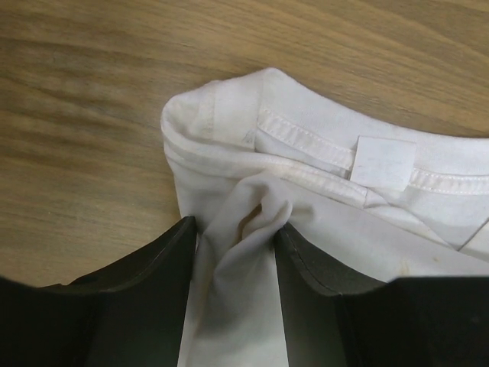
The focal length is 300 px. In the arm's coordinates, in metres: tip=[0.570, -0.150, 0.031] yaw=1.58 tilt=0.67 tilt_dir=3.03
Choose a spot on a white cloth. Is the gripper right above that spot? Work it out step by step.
White cloth: at (244, 192)
Where the gripper would land: (233, 224)
Error right in the picture ≈ 0.006 m
Error up in the picture ≈ 0.018 m
Picture right, in the arm's axes = (cos(yaw), sin(yaw)) = (cos(1.58), sin(1.58)) = (-0.009, 1.000)
Picture up, in the arm's axes = (-sin(yaw), cos(yaw)) = (-1.000, -0.009)
Move = error right * picture right + error up * picture up = 0.006 * (-0.009, 1.000) + 0.018 * (-1.000, -0.009) = (-0.018, 0.006) m
Goal = tip + move = (0.570, -0.150) + (-0.018, 0.006) = (0.552, -0.144) m
Length of the move = sqrt((-0.018)^2 + 0.006^2) = 0.019 m
Lined up (within 0.02 m)? 0.019 < 0.02, so yes
